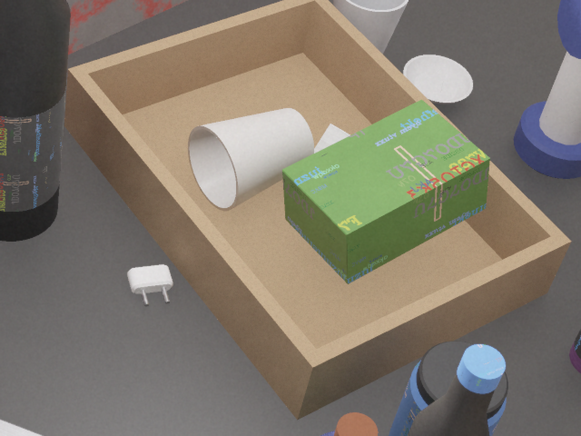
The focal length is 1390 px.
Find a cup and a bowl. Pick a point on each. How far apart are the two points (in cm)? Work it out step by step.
Cup: pixel (248, 153), depth ≈ 128.3 cm
Bowl: pixel (438, 78), depth ≈ 151.9 cm
Difference across the image ≈ 22.2 cm
Depth difference = 151.9 - 128.3 = 23.6 cm
Total distance = sqrt(difference across the image^2 + depth difference^2) = sqrt(22.2^2 + 23.6^2) = 32.4 cm
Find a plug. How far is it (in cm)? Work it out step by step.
Location: (150, 281)
Opposite edges: (130, 288), (173, 283)
Size in pixels = sqrt((173 - 130)^2 + (288 - 283)^2) = 43 px
Physical size ≈ 3.8 cm
Depth = focal length * physical size / size in pixels = 1390 * 3.8 / 43 = 122.8 cm
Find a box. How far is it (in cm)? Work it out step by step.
Location: (385, 190)
Opposite edges: (301, 234), (470, 142)
Size in pixels = sqrt((470 - 301)^2 + (234 - 142)^2) = 192 px
Physical size ≈ 17.5 cm
Depth = focal length * physical size / size in pixels = 1390 * 17.5 / 192 = 126.7 cm
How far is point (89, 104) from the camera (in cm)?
131.2
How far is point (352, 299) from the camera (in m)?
1.283
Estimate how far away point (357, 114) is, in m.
1.457
